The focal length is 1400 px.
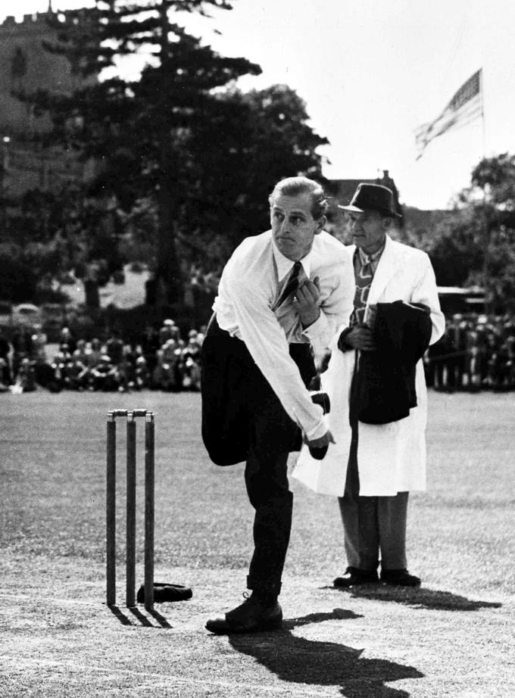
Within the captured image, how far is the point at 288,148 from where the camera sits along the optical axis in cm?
4803

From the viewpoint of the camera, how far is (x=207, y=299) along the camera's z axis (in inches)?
2270

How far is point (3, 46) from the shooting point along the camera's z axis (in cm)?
7738

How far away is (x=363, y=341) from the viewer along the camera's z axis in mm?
8219

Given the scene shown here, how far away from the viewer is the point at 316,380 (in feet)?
22.2

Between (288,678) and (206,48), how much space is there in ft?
147

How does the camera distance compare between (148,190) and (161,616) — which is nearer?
(161,616)

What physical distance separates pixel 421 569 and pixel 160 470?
7.61 meters

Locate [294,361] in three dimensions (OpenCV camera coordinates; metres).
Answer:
(0.16, 0.06, 6.23)

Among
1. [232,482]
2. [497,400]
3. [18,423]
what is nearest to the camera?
[232,482]

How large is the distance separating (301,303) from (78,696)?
2.14 m

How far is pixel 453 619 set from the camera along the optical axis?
6648 millimetres

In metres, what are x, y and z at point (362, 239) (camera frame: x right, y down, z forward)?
(0.63, -0.65, 8.34)

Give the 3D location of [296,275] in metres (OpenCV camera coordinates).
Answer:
(0.17, -0.33, 6.23)

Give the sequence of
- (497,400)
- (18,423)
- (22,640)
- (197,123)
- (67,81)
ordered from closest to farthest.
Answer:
(22,640) → (18,423) → (497,400) → (197,123) → (67,81)

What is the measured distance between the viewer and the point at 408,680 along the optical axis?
5211 millimetres

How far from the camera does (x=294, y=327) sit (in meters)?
6.35

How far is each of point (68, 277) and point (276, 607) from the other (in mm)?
65101

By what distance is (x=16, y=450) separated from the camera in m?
18.7

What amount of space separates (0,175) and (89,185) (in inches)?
412

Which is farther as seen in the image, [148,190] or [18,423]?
[148,190]

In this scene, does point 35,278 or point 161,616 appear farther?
point 35,278

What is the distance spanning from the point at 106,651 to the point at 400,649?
123 centimetres
